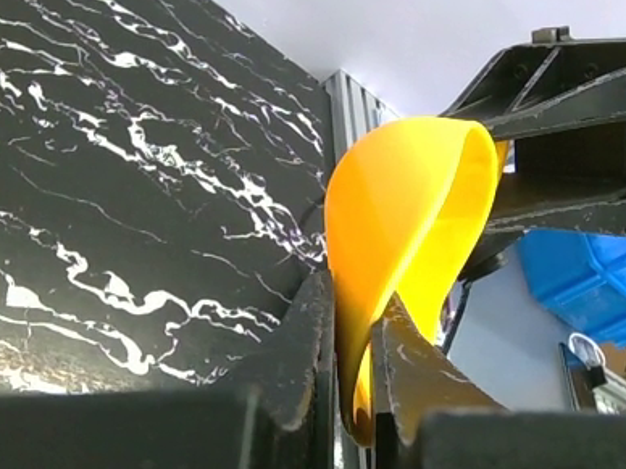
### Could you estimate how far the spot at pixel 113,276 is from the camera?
42 centimetres.

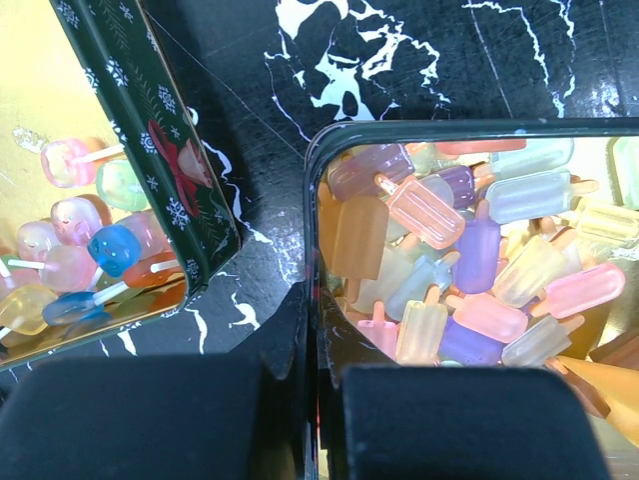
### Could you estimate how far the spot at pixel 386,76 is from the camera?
15 centimetres.

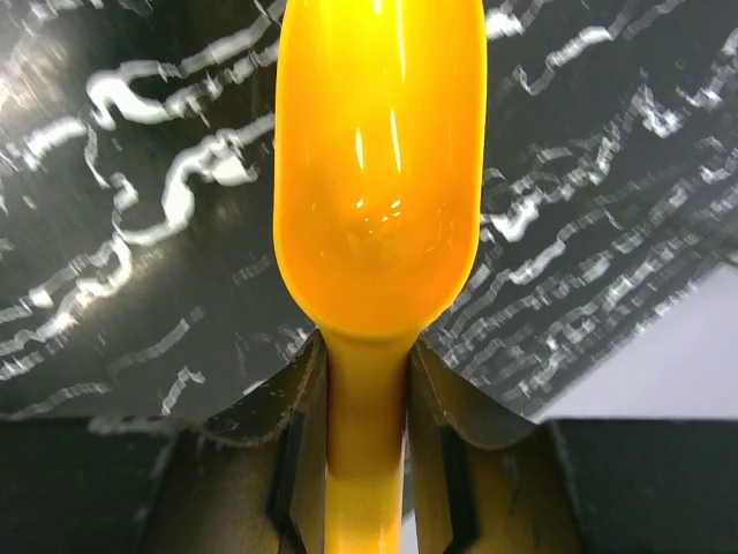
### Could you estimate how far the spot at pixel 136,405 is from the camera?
24 centimetres.

